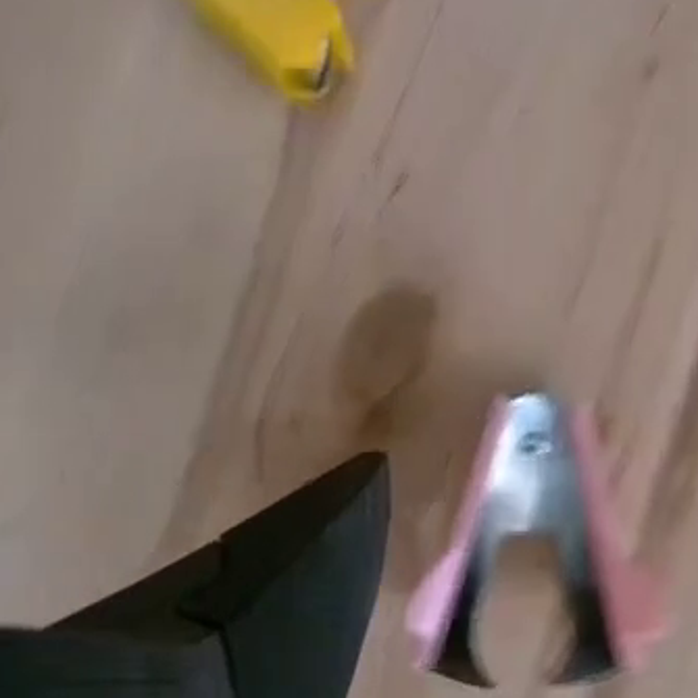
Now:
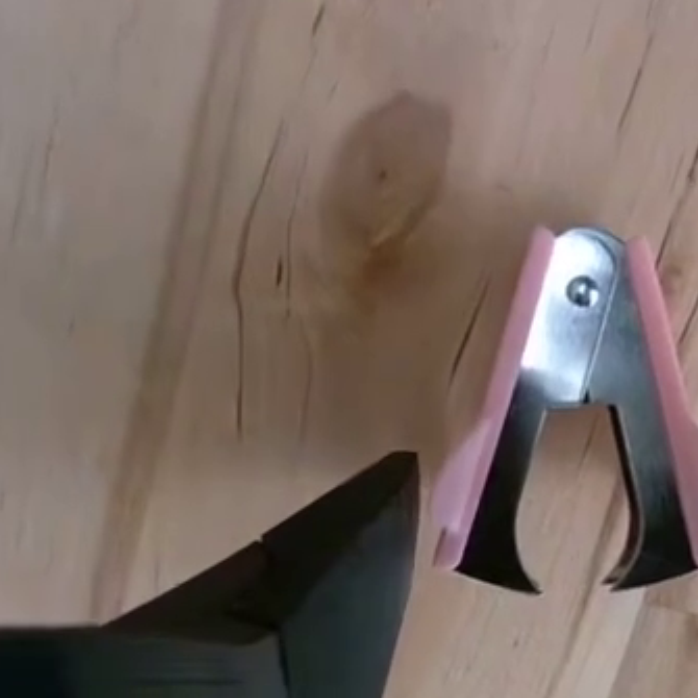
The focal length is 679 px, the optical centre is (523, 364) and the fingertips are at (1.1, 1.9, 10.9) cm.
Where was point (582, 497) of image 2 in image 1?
[531, 613]
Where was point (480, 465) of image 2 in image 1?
[448, 584]
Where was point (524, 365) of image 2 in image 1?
[485, 500]
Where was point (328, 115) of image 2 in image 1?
[341, 302]
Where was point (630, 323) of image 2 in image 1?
[568, 470]
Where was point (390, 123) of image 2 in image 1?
[388, 308]
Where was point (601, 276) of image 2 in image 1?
[547, 431]
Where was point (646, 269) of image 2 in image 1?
[582, 427]
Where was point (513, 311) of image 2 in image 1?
[477, 458]
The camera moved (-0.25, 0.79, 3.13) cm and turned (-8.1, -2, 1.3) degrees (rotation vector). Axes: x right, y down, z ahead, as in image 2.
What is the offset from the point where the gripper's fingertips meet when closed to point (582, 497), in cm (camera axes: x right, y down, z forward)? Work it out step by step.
In image 1: (531, 613)
Lens distortion: small
Corrected for the turn = (531, 613) rotated by (8.1, 2, -1.3) degrees = (558, 509)
Shift in x = 558 - 582 = -24 px
Pixels from centre = 558 - 523 = 35 px
Depth = (focal length * move right - pixels from centre * move ahead) / shift = (679 * (-0.25) - 35 * 3.13) / (-24) = (-169.75 - 109.55) / (-24) = -279.3 / (-24) = 11.6 cm
Right of the camera = (x - centre x) * depth / focal length = (582 - 523) * 11.6 / 679 = 1.0 cm
Down from the camera = (y - centre y) * depth / focal length = (497 - 364) * 11.6 / 679 = 2.3 cm
Offset = (right, down, depth) - fingertips = (1.0, 2.3, 11.6) - (1.1, 1.9, 10.9) = (-0.1, 0.4, 0.7) cm
Between the fingers? maybe
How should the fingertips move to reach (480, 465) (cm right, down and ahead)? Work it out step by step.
In image 1: (448, 584)
Lens distortion: small
Corrected for the turn = (448, 584) rotated by (8.1, 2, -1.3) degrees = (478, 483)
Shift in y = 483 - 465 = 18 px
Pixels from centre = 483 - 364 = 119 px
Depth = (focal length * move down - pixels from centre * move ahead) / shift = (679 * 0.79 - 119 * 3.13) / 18 = (536.41 - 372.47) / 18 = 163.94 / 18 = 9.1 cm
Right of the camera = (x - centre x) * depth / focal length = (480 - 523) * 9.1 / 679 = -0.6 cm
Down from the camera = (y - centre y) * depth / focal length = (465 - 364) * 9.1 / 679 = 1.4 cm
Offset = (right, down, depth) - fingertips = (-0.6, 1.4, 9.1) - (1.1, 1.9, 10.9) = (-1.7, -0.5, -1.8) cm
Between the fingers? maybe
